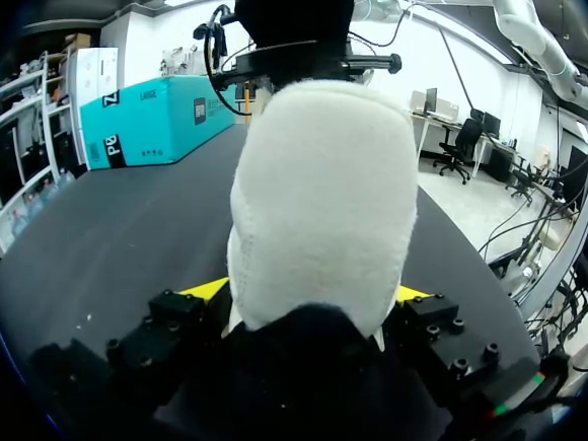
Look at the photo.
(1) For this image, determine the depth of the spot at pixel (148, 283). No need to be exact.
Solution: ~13 cm
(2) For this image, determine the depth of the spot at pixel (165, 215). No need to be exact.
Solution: ~20 cm
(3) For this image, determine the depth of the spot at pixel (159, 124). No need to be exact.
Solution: ~28 cm
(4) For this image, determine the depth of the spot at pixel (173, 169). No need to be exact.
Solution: ~30 cm
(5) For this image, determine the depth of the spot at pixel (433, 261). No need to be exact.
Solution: ~16 cm
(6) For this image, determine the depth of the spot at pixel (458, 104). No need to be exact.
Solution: ~245 cm
